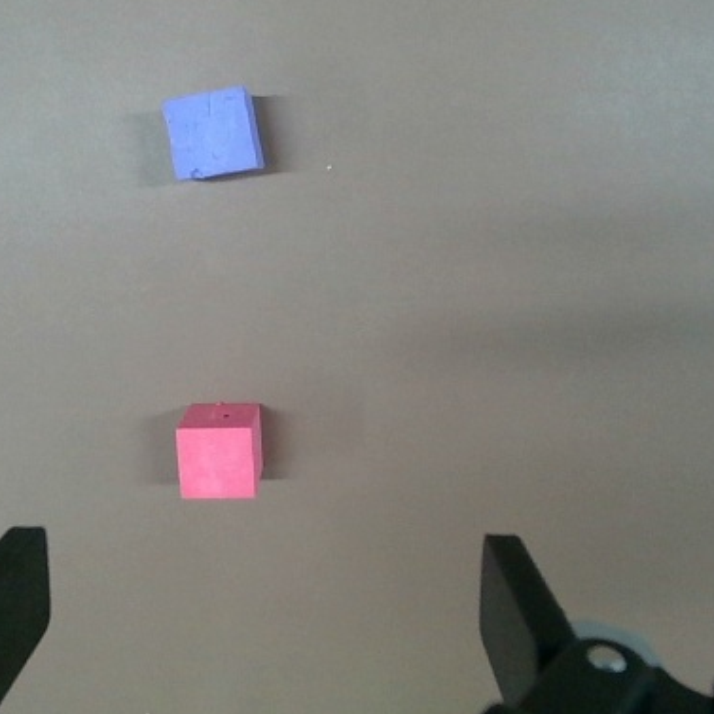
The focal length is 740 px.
If horizontal pixel positions are counted from the image's left edge, is the purple-blue cube @ (213, 127)'s value smaller or larger than the gripper's?
Answer:
smaller
Would you disagree or agree that, from the camera's view, the purple-blue cube @ (213, 127) is not on the gripper's left?
Answer:
disagree
If the photo is rotated 90 degrees clockwise, which ends up farther right: the red-pink cube @ (220, 464) or the purple-blue cube @ (213, 127)?
Answer:
the purple-blue cube
